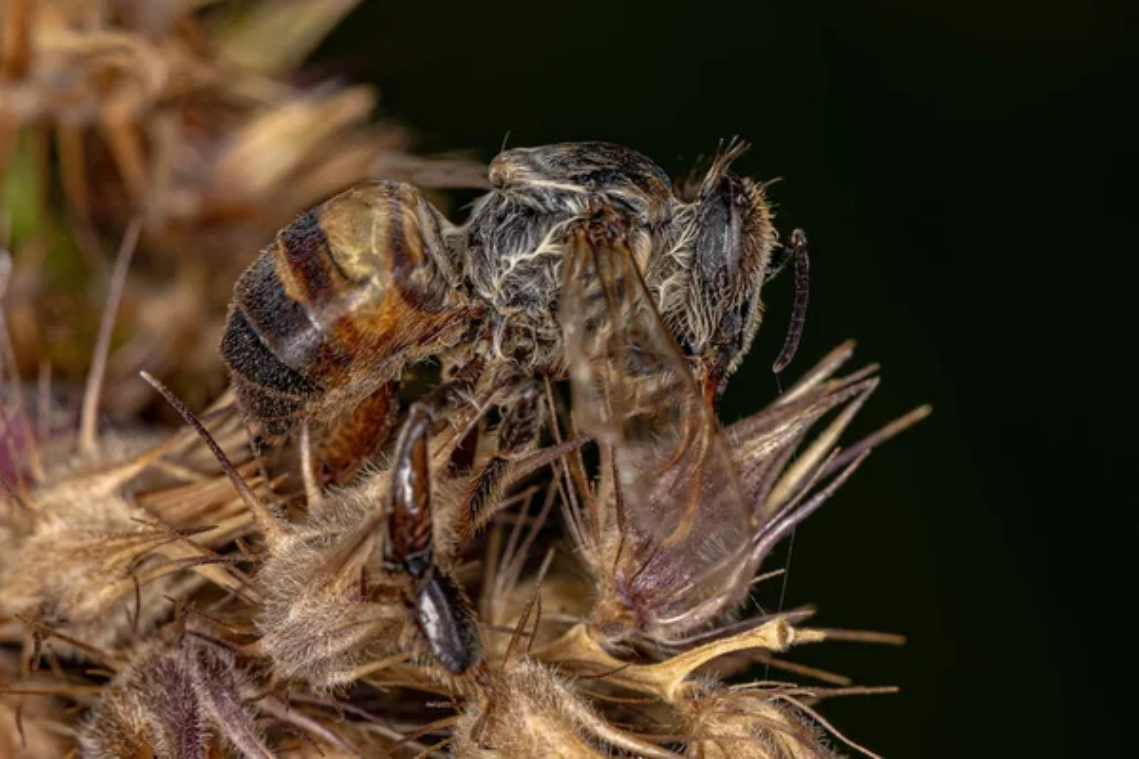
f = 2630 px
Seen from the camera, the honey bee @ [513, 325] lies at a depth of 5 cm.
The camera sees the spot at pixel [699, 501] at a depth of 5 cm.
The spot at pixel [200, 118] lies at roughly 6 cm from the camera.
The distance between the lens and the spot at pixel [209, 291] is 6 cm.
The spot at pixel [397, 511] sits 5 cm from the camera.
